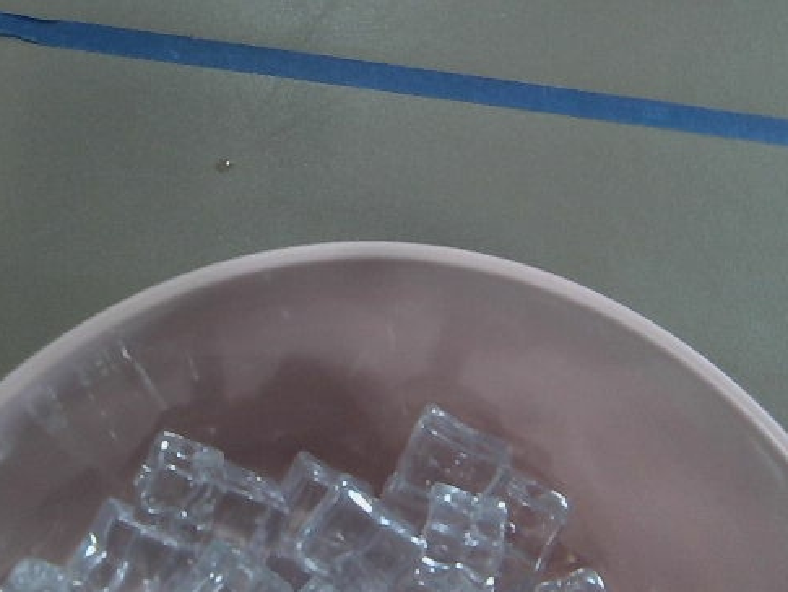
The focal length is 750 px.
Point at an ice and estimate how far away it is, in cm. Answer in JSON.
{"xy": [355, 544], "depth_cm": 19.0}
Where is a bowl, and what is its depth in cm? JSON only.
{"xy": [268, 356], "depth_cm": 18.2}
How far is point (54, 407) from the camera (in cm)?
14.9
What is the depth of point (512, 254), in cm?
25.0
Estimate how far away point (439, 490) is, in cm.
19.3
